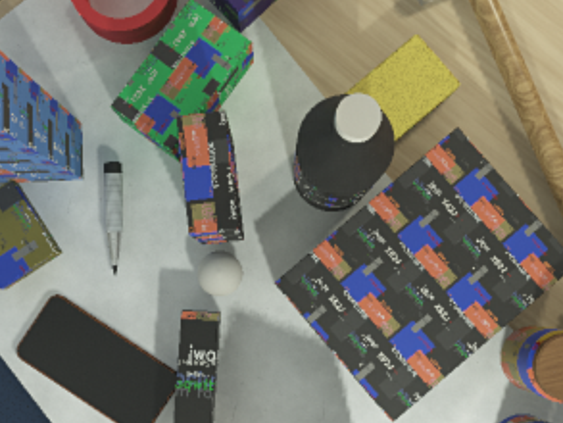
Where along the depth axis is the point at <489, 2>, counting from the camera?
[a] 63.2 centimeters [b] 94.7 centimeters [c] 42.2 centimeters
b
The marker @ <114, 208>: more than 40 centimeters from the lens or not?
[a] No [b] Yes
b
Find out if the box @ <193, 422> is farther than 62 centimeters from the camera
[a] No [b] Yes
b
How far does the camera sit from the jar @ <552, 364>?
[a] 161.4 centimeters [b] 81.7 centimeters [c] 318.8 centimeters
b
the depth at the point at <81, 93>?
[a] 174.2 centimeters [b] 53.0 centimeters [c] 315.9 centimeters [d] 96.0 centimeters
d
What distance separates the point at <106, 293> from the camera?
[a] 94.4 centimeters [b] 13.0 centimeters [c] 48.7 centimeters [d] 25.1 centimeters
a
